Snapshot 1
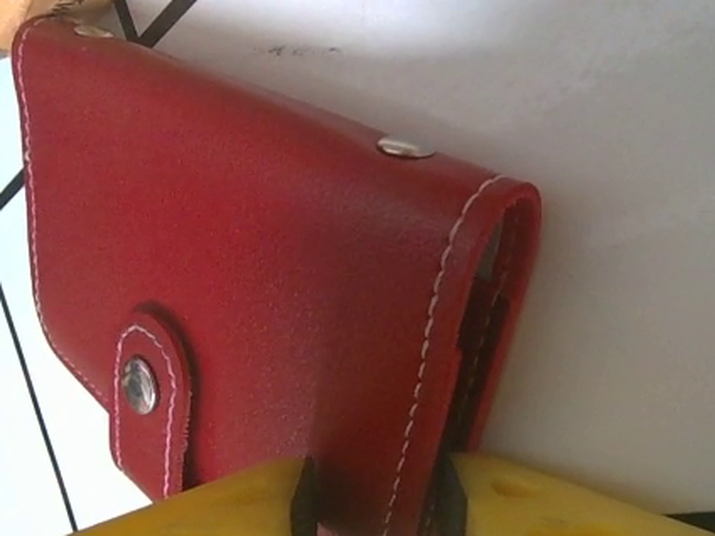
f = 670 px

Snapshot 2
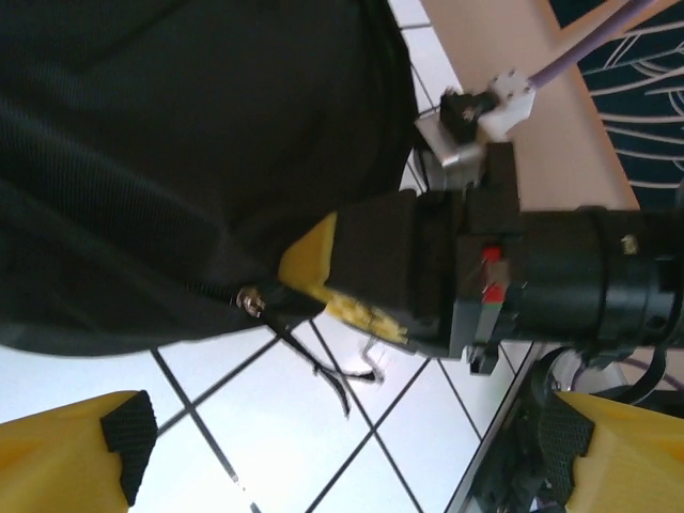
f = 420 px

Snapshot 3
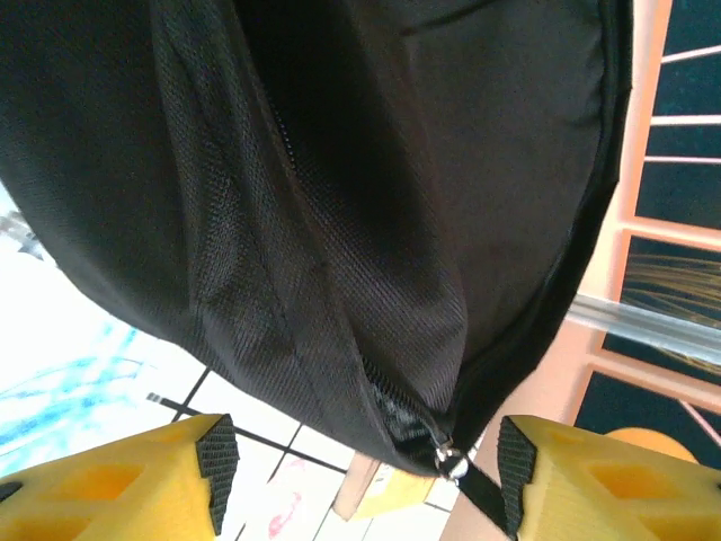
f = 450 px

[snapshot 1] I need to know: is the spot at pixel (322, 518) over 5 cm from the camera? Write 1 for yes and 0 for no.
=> 1
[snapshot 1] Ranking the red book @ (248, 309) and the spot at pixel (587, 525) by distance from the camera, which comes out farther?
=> the red book @ (248, 309)
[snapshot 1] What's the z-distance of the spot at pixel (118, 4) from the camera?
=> 13.0 cm
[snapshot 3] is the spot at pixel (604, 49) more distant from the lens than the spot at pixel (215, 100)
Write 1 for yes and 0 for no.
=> 1
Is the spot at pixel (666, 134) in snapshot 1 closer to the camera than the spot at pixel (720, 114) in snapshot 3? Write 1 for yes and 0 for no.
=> 1
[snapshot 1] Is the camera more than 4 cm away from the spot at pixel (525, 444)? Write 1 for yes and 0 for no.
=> 1
